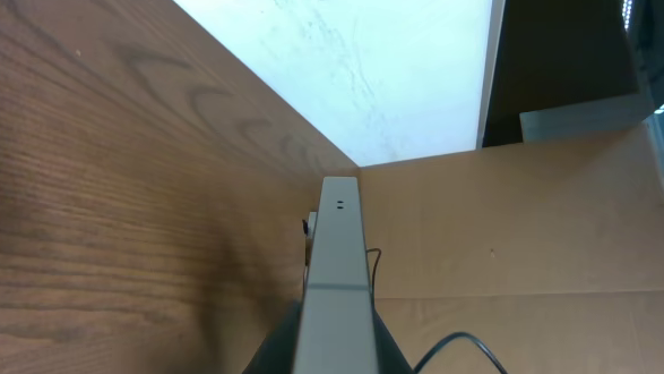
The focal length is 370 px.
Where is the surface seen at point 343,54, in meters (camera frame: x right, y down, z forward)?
(0.017, -0.198, 0.554)

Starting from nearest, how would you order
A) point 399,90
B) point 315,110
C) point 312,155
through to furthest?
point 399,90, point 315,110, point 312,155

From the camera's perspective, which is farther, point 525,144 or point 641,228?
point 525,144

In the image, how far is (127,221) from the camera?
327 millimetres

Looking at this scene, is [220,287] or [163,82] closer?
[163,82]

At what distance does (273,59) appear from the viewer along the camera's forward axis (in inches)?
21.71

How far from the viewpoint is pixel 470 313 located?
0.993 m

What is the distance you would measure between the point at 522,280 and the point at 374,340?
1.037 m

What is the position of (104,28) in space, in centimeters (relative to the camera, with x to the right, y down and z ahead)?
(-20.4, -14.2, 32.8)

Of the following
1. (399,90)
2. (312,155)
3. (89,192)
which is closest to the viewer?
(89,192)

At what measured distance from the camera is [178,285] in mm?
379

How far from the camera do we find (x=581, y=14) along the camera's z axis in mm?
716

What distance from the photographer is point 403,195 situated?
1.133m

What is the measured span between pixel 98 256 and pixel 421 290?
2.990 ft

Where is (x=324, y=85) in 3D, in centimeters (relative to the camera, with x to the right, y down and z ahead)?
(-1.4, -17.7, 64.3)

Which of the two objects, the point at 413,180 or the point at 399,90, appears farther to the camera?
the point at 413,180

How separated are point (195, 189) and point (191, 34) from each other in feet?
0.629

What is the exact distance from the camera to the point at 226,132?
0.497 m

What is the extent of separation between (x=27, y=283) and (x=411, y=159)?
3.335 ft

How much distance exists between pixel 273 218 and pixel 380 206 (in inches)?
23.94

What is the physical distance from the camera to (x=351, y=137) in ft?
3.033

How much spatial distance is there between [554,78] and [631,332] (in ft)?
2.062

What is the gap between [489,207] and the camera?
102.5 cm
